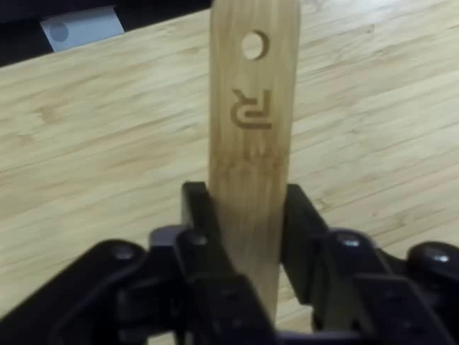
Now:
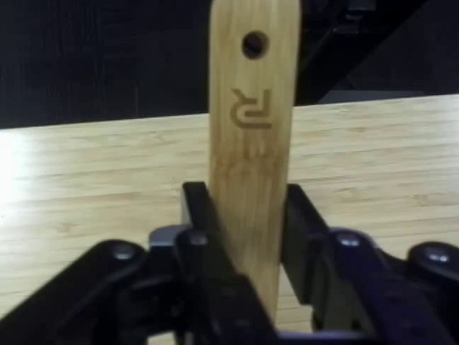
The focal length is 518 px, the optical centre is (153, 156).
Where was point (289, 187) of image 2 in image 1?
on the gripper
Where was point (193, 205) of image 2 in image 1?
on the gripper
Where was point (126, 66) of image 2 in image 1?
out of view
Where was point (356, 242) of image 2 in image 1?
on the gripper
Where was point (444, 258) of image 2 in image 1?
on the gripper
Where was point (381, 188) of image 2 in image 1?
hidden
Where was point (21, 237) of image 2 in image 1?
out of view
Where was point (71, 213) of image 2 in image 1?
out of view
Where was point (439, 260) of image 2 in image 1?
on the gripper
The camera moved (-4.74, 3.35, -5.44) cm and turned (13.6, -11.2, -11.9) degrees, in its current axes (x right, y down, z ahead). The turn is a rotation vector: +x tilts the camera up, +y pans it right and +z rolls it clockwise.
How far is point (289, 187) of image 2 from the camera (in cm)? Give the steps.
Match in image 1: it moves with the camera, so can't triangulate
Depth ~ 16.1 cm
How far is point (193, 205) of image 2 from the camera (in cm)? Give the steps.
Match in image 1: it moves with the camera, so can't triangulate
Depth ~ 15.1 cm
